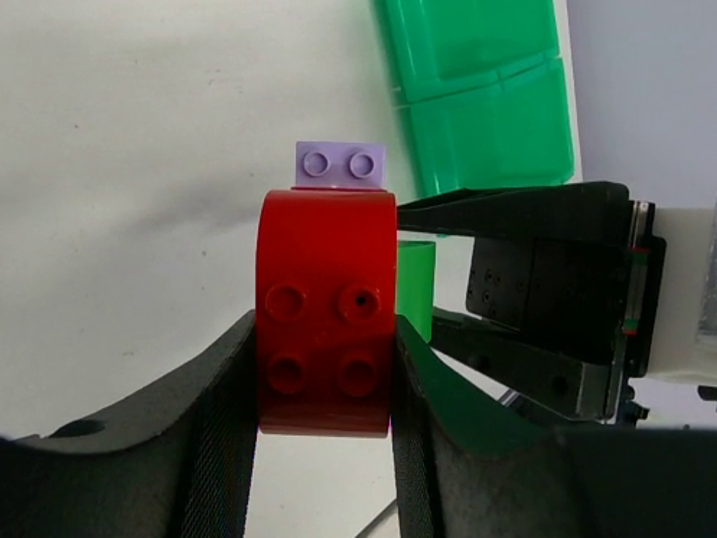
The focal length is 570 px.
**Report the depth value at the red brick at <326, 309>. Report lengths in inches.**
5.1

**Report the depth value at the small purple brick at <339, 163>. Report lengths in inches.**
7.7

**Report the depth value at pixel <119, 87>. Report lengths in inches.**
12.4

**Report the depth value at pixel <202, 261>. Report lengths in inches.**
14.3

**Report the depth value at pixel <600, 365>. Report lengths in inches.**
7.7

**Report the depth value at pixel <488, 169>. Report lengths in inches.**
23.6

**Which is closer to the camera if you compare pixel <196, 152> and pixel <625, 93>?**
pixel <196, 152>

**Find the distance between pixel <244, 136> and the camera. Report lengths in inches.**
14.9

